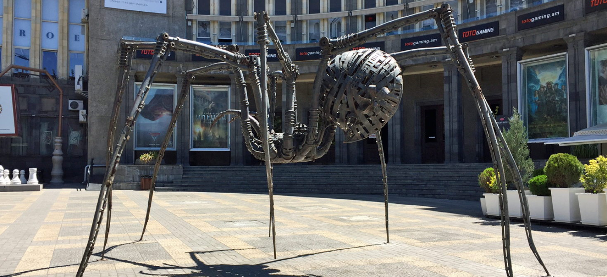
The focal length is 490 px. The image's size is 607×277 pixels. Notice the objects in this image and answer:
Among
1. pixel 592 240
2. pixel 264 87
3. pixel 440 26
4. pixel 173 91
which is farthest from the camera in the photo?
pixel 173 91

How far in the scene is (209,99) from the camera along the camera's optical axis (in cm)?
3444

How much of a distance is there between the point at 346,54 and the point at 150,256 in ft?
14.9

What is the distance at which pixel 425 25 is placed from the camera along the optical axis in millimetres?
31344

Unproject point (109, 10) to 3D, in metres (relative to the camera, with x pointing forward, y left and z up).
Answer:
(33.94, 13.37, 8.76)

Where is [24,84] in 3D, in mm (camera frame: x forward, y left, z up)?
(36438, 20603, 3950)

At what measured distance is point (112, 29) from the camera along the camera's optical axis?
3394 centimetres

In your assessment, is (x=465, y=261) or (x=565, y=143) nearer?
(x=465, y=261)

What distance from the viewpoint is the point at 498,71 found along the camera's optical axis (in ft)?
107

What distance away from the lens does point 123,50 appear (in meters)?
7.34

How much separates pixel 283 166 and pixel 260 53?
24.6m

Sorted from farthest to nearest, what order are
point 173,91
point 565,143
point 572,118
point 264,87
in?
point 173,91 > point 572,118 > point 565,143 > point 264,87

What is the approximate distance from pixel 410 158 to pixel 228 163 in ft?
45.2

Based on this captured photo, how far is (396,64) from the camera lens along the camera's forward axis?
281 inches

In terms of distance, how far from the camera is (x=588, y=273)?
6.99 meters

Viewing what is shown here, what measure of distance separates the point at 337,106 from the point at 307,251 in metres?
2.87

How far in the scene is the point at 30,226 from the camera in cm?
1215

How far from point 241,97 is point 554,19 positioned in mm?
22739

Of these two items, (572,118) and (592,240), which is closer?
(592,240)

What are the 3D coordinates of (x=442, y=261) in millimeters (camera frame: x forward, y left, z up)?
(7715, -2167, -1928)

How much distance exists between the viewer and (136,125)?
3322 centimetres

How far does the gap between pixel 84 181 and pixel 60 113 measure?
629 centimetres

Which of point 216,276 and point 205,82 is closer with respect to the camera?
point 216,276
